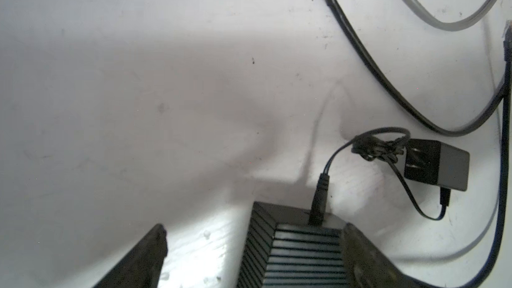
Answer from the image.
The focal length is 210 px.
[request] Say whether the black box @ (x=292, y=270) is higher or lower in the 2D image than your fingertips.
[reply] lower
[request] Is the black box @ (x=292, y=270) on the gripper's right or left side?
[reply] right
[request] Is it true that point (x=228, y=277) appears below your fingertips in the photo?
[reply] yes
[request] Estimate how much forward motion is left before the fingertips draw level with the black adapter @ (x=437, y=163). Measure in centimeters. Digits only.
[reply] 7.3
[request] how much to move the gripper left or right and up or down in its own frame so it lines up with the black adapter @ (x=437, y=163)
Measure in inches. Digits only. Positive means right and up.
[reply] [6.0, -0.9]
